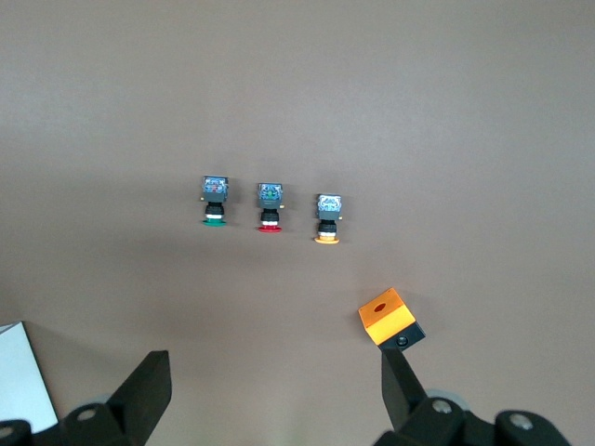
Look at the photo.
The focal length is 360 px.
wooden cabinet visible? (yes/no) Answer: no
